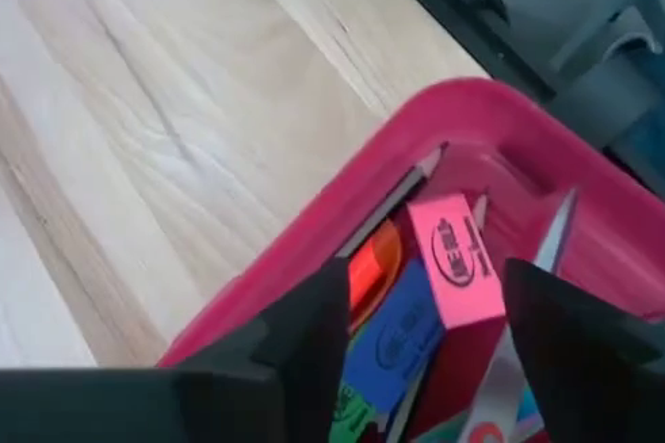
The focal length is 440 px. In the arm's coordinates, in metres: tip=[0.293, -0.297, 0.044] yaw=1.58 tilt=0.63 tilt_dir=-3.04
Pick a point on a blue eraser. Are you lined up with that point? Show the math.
Blue eraser: pixel (393, 342)
Going straight down, the gripper lands at: (429, 288)
Offset right in the image ≈ -0.011 m
Offset up in the image ≈ -0.015 m
Image right, in the arm's axes = (cos(yaw), sin(yaw)) = (cos(1.58), sin(1.58)) = (-0.009, 1.000)
Image up, in the arm's axes = (-sin(yaw), cos(yaw)) = (-1.000, -0.009)
Move = offset right · image right + offset up · image up = -0.011 · (-0.009, 1.000) + (-0.015) · (-1.000, -0.009) = (0.015, -0.011) m
Target = tip + move = (0.293, -0.297) + (0.015, -0.011) = (0.308, -0.308) m
Length of the move = √(0.015² + (-0.011)²) = 0.019 m
Lined up (within 0.02 m)? 0.019 < 0.02, so yes
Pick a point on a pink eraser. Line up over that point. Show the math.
Pink eraser: pixel (459, 262)
Going straight down, the gripper lands at: (429, 288)
Offset right in the image ≈ 0.010 m
Offset up in the image ≈ 0.008 m
Image right, in the arm's axes = (cos(yaw), sin(yaw)) = (cos(1.58), sin(1.58)) = (-0.009, 1.000)
Image up, in the arm's axes = (-sin(yaw), cos(yaw)) = (-1.000, -0.009)
Move = offset right · image right + offset up · image up = 0.010 · (-0.009, 1.000) + 0.008 · (-1.000, -0.009) = (-0.008, 0.010) m
Target = tip + move = (0.293, -0.297) + (-0.008, 0.010) = (0.285, -0.287) m
Length of the move = √((-0.008)² + 0.010²) = 0.013 m
Lined up to begin with (within 0.02 m)? 0.013 < 0.02, so yes
